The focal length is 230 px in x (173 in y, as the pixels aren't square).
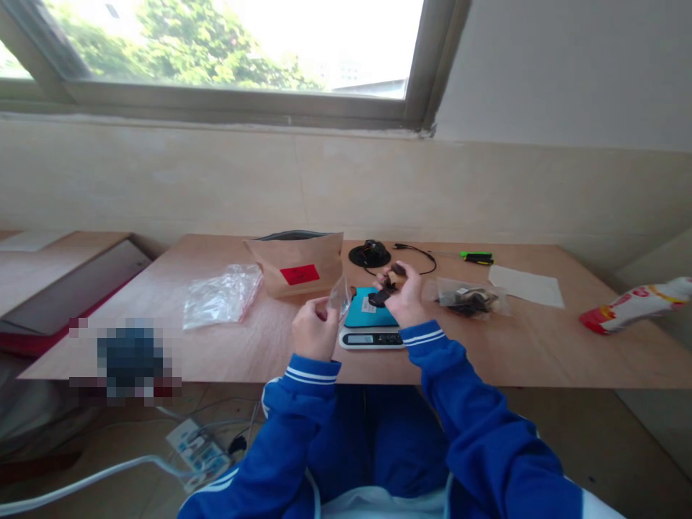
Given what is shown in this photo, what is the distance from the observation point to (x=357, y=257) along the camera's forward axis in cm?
66.8

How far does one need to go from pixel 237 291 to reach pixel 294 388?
0.351 meters

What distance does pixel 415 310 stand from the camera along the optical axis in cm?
33.1

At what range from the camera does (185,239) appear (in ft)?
2.458

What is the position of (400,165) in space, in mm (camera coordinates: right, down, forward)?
(133, -304, 553)

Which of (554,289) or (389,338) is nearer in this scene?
(389,338)

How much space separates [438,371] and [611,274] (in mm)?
1039

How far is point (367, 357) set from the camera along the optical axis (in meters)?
0.430

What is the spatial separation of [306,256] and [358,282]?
0.221 metres

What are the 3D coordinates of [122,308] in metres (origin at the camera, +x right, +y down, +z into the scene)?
(-0.479, 0.140, 0.531)

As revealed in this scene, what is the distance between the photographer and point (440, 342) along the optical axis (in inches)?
11.93

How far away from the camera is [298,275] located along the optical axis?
0.477 m

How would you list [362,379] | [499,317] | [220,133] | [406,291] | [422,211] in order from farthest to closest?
[422,211], [220,133], [499,317], [362,379], [406,291]

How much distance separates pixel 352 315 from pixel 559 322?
1.526 feet

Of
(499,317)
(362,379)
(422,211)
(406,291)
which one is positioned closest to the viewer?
(406,291)

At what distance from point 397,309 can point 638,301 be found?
1.465 ft

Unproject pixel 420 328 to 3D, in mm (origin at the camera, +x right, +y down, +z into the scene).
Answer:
(106, 130, 316)

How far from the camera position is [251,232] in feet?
2.394

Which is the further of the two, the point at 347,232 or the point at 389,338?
the point at 347,232

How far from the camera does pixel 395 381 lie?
40.4 centimetres

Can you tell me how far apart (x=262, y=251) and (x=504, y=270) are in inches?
24.49

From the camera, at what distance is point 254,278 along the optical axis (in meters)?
0.583

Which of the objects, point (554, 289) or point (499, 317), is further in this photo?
point (554, 289)
